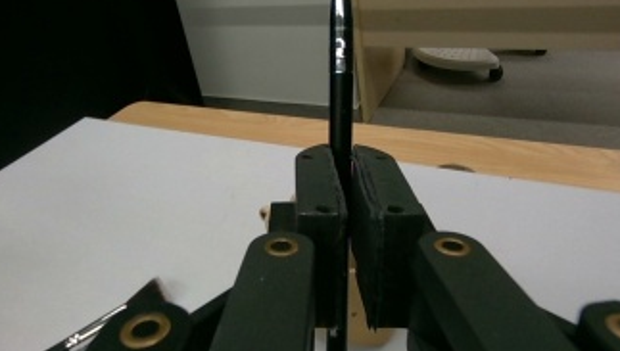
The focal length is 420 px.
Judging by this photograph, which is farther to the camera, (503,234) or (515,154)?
(515,154)

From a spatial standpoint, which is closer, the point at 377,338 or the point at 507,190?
the point at 377,338

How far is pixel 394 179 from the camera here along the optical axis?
9.0 cm

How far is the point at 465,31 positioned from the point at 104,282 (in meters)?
1.325

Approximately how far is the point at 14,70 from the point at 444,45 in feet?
4.527

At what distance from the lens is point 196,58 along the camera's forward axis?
184.6cm

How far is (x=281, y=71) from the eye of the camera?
1.701 metres

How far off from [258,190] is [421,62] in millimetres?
1856

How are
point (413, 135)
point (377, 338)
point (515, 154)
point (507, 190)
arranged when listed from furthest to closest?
point (413, 135) > point (515, 154) > point (507, 190) > point (377, 338)

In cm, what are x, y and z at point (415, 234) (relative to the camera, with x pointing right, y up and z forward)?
(1.9, -1.1, 7.6)

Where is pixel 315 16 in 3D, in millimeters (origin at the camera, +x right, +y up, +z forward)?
(22, 578, 1486)

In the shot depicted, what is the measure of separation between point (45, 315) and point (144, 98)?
1.443 m

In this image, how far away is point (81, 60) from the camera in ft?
4.685

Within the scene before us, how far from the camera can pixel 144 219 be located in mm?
418

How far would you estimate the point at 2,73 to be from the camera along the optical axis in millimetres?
1223

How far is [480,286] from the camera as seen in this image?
61 mm

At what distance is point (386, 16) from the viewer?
141.6 cm

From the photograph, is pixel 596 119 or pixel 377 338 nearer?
pixel 377 338

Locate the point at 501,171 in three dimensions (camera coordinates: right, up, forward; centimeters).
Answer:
(19.3, 0.4, 42.1)

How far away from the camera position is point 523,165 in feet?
1.390

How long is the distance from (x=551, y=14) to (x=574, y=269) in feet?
3.870

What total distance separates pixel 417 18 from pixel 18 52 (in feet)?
4.197

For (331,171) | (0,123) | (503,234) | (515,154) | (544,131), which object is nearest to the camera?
(331,171)
